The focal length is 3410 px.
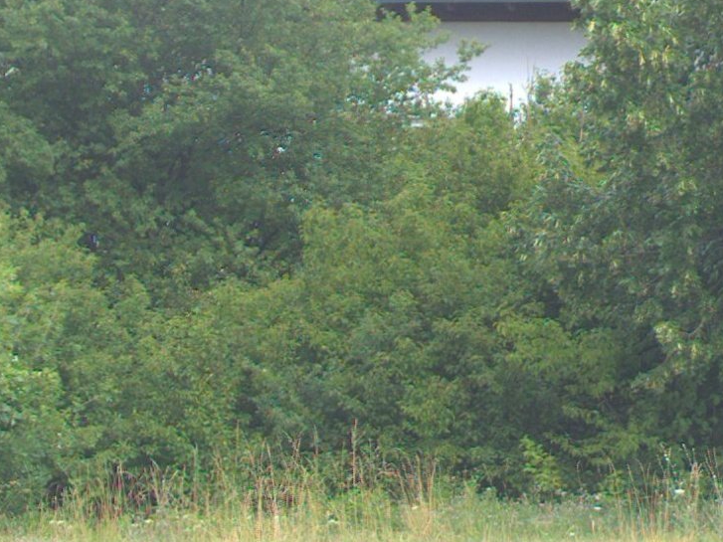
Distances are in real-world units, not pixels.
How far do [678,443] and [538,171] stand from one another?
19.2ft

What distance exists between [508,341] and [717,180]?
141 inches

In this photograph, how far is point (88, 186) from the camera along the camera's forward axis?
36.4 metres

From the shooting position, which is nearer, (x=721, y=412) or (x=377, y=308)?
(x=721, y=412)

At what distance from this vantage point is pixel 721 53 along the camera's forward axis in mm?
30375

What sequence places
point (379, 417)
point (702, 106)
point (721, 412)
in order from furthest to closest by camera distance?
point (379, 417)
point (721, 412)
point (702, 106)

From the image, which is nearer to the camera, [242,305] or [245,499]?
[245,499]

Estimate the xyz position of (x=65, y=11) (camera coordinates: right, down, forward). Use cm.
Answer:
(-302, -264, 3511)

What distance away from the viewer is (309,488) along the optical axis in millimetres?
32408

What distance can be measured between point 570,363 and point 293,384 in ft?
10.7

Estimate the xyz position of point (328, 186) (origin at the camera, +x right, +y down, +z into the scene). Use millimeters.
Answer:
(-344, -876, 35662)

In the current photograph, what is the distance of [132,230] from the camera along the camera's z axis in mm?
36188

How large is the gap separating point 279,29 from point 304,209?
2.00 meters

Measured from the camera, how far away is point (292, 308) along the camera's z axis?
112 feet

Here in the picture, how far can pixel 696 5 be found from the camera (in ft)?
95.0

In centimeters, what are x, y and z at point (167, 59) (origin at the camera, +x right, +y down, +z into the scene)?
(-203, -220, 3592)

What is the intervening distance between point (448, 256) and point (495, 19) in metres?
13.5

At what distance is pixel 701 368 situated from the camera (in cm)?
3003

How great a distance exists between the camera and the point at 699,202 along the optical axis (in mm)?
29444

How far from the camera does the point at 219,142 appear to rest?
119 ft

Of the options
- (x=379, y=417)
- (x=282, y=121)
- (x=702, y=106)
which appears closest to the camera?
(x=702, y=106)

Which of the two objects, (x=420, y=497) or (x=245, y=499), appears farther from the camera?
(x=245, y=499)

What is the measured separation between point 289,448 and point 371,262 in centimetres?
253
